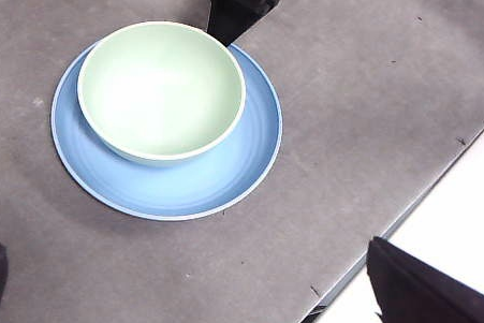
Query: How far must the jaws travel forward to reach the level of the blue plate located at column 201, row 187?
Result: roughly 0.263 m
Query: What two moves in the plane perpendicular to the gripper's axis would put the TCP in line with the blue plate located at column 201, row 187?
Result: right 0.009 m; down 0.112 m
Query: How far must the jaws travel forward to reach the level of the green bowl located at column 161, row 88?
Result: roughly 0.334 m
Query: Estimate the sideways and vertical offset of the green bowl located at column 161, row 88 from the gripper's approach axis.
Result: left 0.027 m; down 0.045 m
